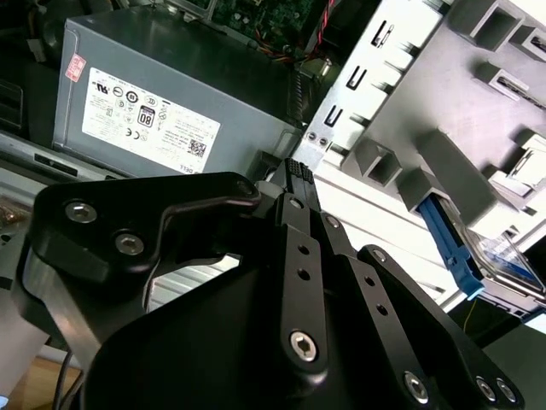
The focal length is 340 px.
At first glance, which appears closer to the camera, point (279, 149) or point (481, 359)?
point (481, 359)

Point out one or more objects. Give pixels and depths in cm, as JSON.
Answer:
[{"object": "grey fixture tray", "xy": [478, 111], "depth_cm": 33.8}, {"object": "disk", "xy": [499, 256], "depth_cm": 30.3}]

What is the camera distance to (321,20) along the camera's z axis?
0.16 metres

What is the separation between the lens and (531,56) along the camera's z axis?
298 millimetres

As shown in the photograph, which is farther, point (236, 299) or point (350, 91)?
point (350, 91)

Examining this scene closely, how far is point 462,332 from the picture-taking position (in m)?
0.09

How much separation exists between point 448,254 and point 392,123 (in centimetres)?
14.3

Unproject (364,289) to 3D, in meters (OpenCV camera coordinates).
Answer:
(0.025, 0.023, 0.090)

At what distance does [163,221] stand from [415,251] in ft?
1.42

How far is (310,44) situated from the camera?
0.17 meters

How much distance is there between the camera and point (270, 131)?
7.89 inches

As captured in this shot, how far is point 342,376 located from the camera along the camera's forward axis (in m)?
0.07

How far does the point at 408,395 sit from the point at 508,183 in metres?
0.39

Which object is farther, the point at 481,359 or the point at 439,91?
the point at 439,91

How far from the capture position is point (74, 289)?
69 mm

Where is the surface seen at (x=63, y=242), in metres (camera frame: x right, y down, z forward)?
(-0.042, 0.008, 0.068)

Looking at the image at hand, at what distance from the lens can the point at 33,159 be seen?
0.21 m

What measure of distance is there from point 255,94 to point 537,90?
29.2 centimetres
